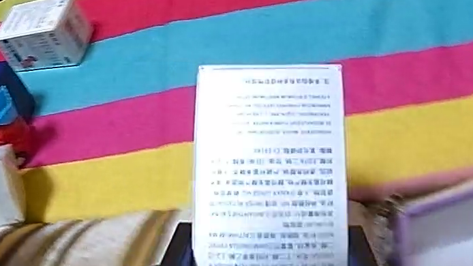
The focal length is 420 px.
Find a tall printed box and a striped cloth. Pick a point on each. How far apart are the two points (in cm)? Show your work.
Tall printed box: at (270, 206), depth ≈ 10.2 cm
Striped cloth: at (469, 27), depth ≈ 25.6 cm
Offset in the image plane ≈ 15.9 cm
Depth offset = 25.6 − 10.2 = 15.4 cm
Distance = √(offset in the image plane² + depth offset²) = √(15.9² + 15.4²) = 22.1 cm
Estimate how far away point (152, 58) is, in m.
0.282
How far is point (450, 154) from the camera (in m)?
0.215
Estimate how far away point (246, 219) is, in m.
0.101
